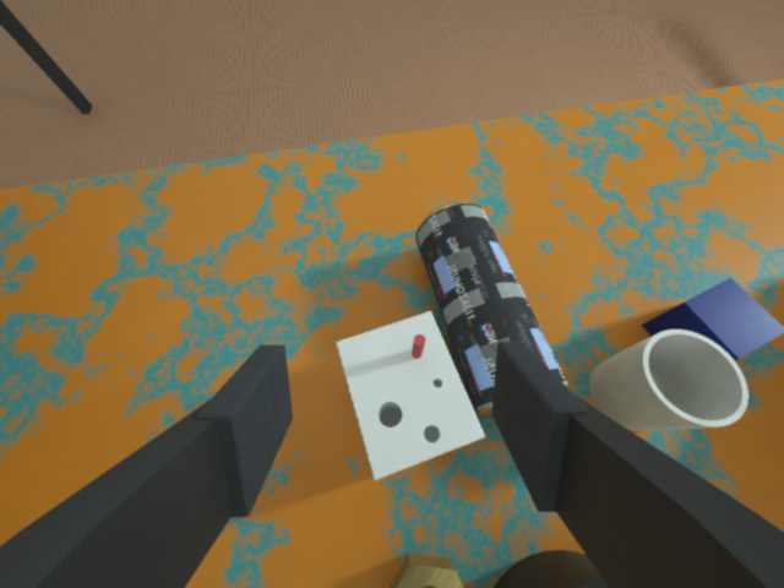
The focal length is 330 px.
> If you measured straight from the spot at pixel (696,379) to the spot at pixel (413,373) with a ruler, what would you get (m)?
0.162 metres
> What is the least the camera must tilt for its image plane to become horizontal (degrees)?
26°
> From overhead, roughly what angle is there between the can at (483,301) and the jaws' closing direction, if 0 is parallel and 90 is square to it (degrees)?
77°
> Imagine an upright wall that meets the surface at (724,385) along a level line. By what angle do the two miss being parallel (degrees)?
1°
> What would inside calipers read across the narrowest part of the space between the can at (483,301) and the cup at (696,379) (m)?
0.029 metres
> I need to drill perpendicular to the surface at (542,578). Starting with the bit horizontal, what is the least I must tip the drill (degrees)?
0°
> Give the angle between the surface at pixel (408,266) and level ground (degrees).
0°
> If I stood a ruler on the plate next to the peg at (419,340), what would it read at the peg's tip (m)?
0.023 metres
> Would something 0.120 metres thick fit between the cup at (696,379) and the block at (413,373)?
No
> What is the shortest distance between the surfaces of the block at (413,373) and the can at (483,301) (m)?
0.007 metres
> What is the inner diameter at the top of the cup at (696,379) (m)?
0.043 metres
